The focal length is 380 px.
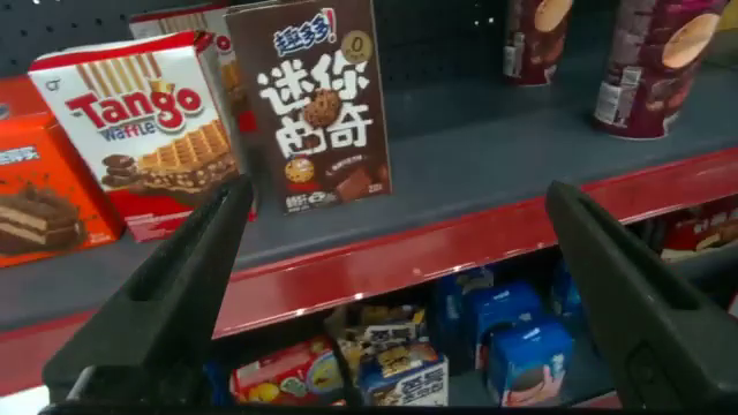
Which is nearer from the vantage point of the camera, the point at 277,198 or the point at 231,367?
the point at 277,198

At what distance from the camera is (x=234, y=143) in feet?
0.92

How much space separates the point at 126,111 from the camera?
24.2 cm

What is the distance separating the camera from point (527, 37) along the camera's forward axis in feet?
1.49

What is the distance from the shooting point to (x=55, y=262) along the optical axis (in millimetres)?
290

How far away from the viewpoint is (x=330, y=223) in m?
0.30

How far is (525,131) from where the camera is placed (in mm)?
394

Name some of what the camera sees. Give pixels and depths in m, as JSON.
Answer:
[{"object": "brown cookie box", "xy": [309, 110], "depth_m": 0.263}]

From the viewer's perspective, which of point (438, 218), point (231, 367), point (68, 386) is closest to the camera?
point (68, 386)

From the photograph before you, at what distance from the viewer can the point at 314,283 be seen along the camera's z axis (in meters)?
0.27

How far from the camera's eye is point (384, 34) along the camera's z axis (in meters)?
0.49

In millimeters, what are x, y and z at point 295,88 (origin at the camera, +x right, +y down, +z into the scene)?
(-49, -82, 252)

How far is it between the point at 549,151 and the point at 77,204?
0.40 metres

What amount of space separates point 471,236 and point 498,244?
28 millimetres

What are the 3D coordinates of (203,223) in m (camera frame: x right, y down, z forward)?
(-0.044, 0.003, 0.101)

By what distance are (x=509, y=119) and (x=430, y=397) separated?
358 mm

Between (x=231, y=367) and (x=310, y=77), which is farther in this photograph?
(x=231, y=367)
